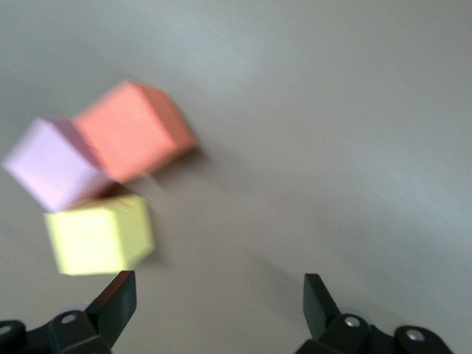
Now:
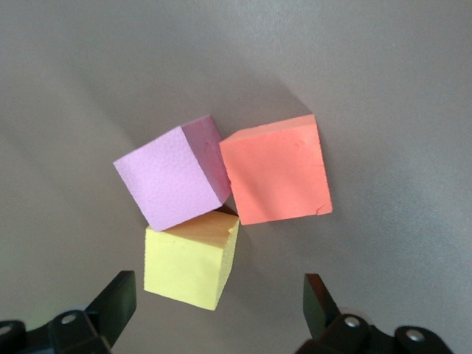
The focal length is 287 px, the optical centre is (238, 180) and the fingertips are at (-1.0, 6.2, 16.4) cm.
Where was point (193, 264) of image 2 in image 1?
[94, 232]
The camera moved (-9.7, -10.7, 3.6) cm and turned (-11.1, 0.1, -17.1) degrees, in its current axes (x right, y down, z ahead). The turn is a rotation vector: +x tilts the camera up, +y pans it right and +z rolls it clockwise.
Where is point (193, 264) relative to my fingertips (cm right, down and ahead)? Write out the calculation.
In image 1: (94, 232)
Lens distortion: small
Corrected for the turn = (94, 232) rotated by (11.1, -0.1, 17.1) degrees = (93, 132)
Parallax in y = 132 - 264 = -132 px
Pixels from centre = 132 - 180 = -48 px
Depth = (focal length * move down - pixels from centre * move ahead) / parallax = (287 * (-10.7) - (-48) * 3.6) / (-132) = (-3070.9 - (-172.8)) / (-132) = -2898.1 / (-132) = 22.0 cm
Right of the camera = (x - centre x) * depth / focal length = (193 - 238) * 22.0 / 287 = -3.4 cm
Down from the camera = (y - centre y) * depth / focal length = (264 - 180) * 22.0 / 287 = 6.4 cm
From the fingertips = (right, down, depth) - fingertips = (-3.4, 6.4, 22.0) - (-1.0, 6.2, 16.4) = (-2.4, 0.2, 5.6) cm
Between the fingers? no
